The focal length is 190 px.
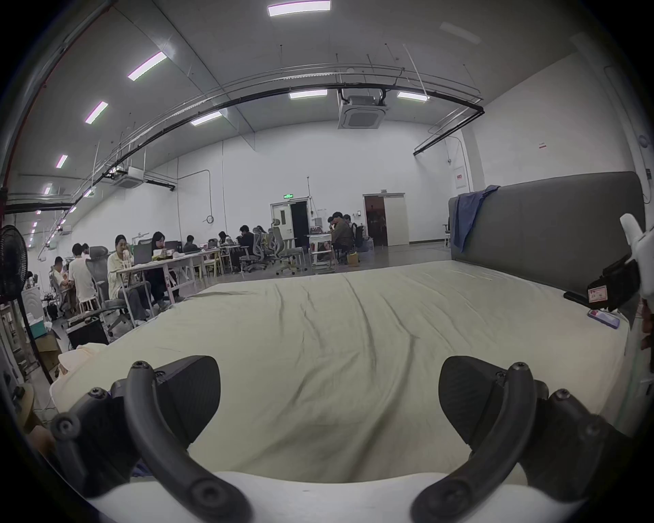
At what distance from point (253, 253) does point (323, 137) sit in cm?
529.7

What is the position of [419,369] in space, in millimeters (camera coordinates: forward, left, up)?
(354, -202, -236)

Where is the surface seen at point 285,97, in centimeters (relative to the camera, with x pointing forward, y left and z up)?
(460.0, 133.3, 523.0)

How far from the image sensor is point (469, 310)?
1.833 ft

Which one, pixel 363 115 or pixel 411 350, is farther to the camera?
pixel 363 115

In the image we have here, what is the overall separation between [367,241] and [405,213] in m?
2.30

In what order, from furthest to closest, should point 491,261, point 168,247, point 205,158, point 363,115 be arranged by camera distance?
point 205,158 → point 363,115 → point 168,247 → point 491,261

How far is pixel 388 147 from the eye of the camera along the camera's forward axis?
664.8cm

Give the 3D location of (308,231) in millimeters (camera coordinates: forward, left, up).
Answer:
(7162, 720, 1165)

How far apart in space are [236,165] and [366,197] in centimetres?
532.3

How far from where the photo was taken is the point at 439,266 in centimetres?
124.4

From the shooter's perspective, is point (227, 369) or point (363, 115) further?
point (363, 115)

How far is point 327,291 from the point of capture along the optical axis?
982 mm

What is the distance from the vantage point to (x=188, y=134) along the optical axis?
5.08 metres

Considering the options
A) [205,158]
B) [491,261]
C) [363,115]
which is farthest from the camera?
[205,158]

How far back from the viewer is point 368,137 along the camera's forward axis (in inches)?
258.88

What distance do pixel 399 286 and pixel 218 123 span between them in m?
7.87

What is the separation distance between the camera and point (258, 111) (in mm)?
5139

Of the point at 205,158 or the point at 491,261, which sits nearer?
the point at 491,261

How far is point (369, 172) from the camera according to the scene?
268.86 inches

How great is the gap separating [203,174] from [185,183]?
1.05m

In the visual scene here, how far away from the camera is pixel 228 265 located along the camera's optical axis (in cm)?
510.4

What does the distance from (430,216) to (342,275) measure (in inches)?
290.48
